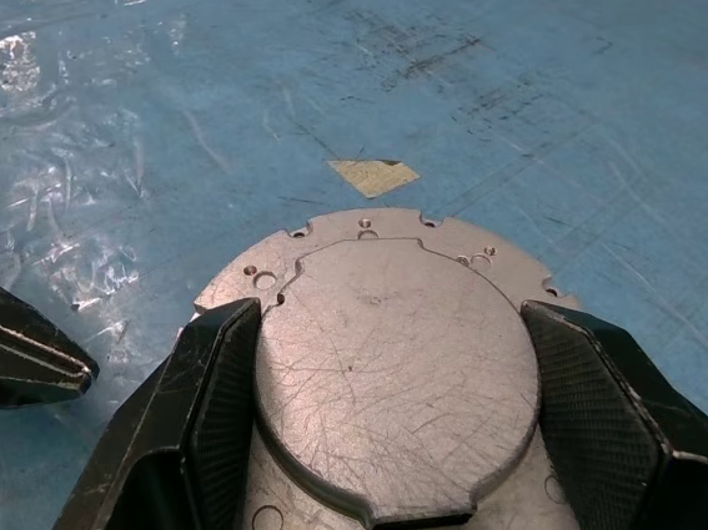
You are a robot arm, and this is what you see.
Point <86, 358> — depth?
~10.3 centimeters

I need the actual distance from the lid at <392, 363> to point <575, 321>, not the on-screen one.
~3.3 centimeters

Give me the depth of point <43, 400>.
~10.1 centimeters

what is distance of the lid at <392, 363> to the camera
~9.2 centimeters

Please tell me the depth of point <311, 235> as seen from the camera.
~12.4 centimeters

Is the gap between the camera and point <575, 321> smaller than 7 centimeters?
No

